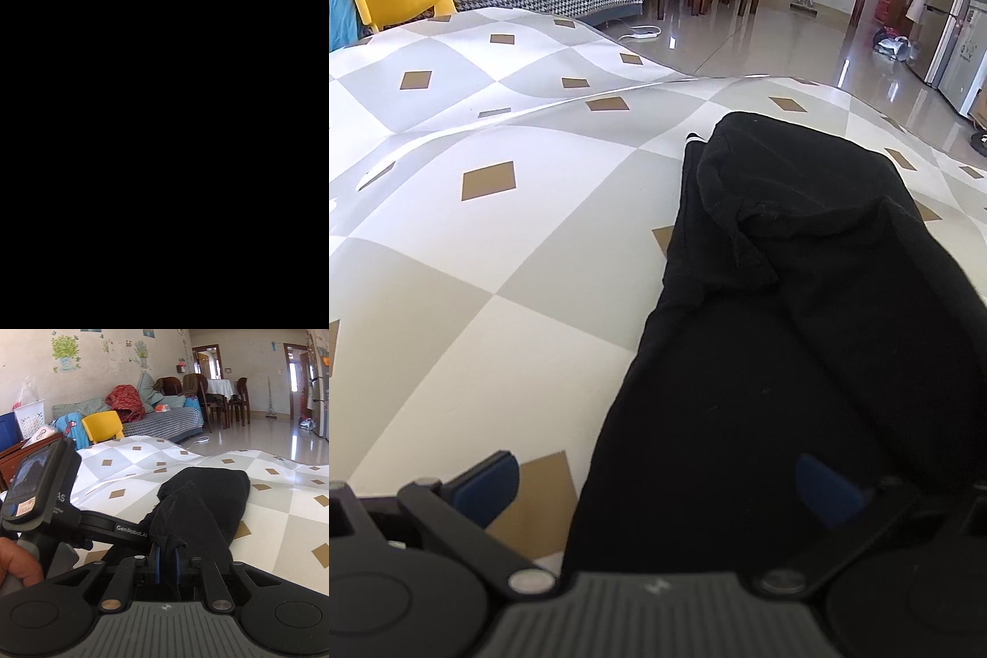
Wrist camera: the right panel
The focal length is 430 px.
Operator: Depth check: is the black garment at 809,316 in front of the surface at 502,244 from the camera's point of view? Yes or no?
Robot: Yes
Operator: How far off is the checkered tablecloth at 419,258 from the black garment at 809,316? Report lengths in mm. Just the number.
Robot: 245
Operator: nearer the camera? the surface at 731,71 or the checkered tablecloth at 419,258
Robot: checkered tablecloth at 419,258
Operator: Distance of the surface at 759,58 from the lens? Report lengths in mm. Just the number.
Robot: 1651
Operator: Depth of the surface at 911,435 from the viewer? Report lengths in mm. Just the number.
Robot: 170
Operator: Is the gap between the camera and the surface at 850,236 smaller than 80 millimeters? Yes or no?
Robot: No
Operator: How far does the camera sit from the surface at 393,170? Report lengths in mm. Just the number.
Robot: 342
